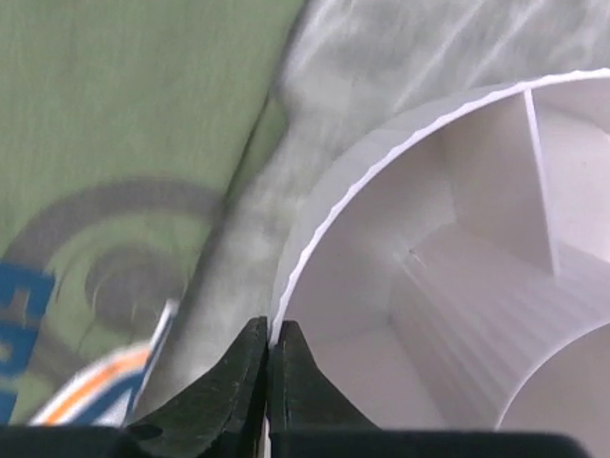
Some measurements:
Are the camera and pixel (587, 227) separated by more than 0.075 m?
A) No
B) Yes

B

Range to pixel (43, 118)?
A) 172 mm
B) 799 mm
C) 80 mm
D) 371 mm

A

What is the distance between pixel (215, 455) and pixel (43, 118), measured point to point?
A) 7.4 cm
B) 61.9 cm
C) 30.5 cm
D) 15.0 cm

D

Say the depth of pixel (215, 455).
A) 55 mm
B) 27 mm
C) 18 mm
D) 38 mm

A

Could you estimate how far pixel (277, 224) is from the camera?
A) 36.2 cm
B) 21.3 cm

B

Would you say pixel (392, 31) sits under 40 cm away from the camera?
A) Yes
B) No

A

